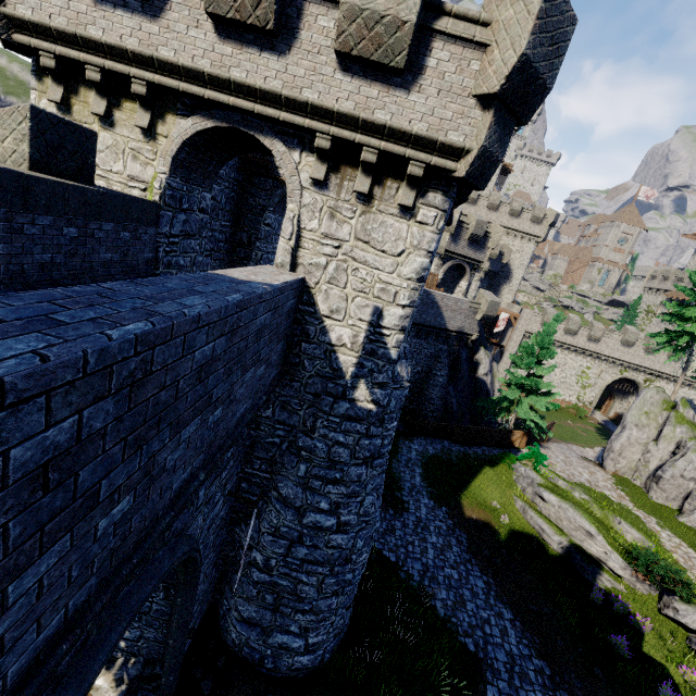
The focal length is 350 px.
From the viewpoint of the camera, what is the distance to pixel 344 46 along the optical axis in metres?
6.36

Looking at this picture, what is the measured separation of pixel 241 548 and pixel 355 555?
134 inches

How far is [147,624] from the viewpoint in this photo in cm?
833

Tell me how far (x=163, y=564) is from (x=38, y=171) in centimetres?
672

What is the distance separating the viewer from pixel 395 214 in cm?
774

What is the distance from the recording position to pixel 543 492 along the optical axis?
1917cm

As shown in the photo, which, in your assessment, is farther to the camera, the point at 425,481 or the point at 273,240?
the point at 425,481

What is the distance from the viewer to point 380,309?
27.3 ft

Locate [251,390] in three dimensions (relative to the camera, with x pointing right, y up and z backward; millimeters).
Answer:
(-1770, -790, -6398)

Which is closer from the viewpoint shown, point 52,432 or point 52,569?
point 52,432

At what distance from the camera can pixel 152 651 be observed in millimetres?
8562

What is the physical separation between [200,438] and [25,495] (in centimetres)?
255

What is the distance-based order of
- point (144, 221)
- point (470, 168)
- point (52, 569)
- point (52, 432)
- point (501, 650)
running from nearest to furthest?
point (52, 432)
point (52, 569)
point (470, 168)
point (144, 221)
point (501, 650)

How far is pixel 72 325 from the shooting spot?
7.57 feet

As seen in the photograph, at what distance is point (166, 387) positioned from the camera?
10.6 ft

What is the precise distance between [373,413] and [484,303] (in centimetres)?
2196

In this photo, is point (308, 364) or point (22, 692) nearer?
point (22, 692)

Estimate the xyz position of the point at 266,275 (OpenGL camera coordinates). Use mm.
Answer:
(-1549, 1382, -6652)

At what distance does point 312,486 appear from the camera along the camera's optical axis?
920 centimetres

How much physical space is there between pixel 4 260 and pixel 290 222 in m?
4.87

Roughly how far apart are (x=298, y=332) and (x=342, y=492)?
4.38 metres

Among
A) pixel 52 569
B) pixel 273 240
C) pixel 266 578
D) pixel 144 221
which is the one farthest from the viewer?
pixel 273 240

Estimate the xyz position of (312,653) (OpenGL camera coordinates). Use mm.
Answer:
(-1043, -9005, -10273)
